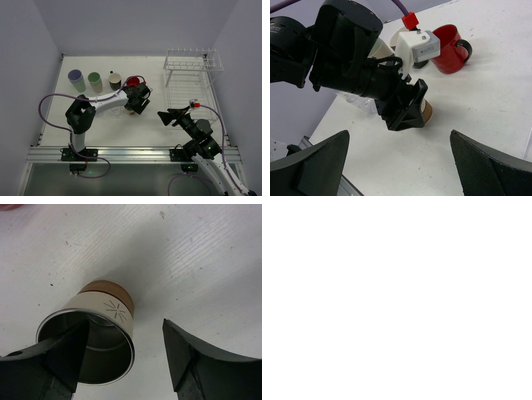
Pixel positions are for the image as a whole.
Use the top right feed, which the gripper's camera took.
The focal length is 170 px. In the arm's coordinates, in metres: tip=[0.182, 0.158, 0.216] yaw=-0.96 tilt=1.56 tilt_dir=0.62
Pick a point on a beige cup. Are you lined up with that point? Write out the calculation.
Beige cup: at (427, 112)
Spot straight below the gripper: (475, 183)
Offset right in the picture ≈ -0.059 m
Offset up in the picture ≈ 0.158 m
Picture right, in the arm's axes = (cos(yaw), sin(yaw)) = (cos(-0.96), sin(-0.96)) = (0.574, -0.819)
Picture up, in the arm's axes = (-sin(yaw), cos(yaw)) = (0.819, 0.574)
Move = offset right × picture right + offset up × picture up = -0.059 × (0.574, -0.819) + 0.158 × (0.819, 0.574) = (0.096, 0.139) m
Target = tip + move = (0.182, 0.158) + (0.096, 0.139) = (0.278, 0.297) m
Distance to move = √(0.096² + 0.139²) = 0.169 m
Lined up (within 0.02 m)? 0.169 ≥ 0.02, so no
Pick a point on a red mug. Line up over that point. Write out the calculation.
Red mug: at (449, 44)
Spot straight below the gripper: (475, 183)
Offset right in the picture ≈ 0.041 m (measured parallel to the ground, though from here the point appears left of the landing spot)
Offset up in the picture ≈ 0.259 m
Picture right, in the arm's axes = (cos(yaw), sin(yaw)) = (cos(-0.96), sin(-0.96)) = (0.574, -0.819)
Picture up, in the arm's axes = (-sin(yaw), cos(yaw)) = (0.819, 0.574)
Move = offset right × picture right + offset up × picture up = 0.041 × (0.574, -0.819) + 0.259 × (0.819, 0.574) = (0.236, 0.115) m
Target = tip + move = (0.182, 0.158) + (0.236, 0.115) = (0.418, 0.273) m
Distance to move = √(0.236² + 0.115²) = 0.263 m
Lined up before moving (within 0.02 m)? 0.263 ≥ 0.02, so no
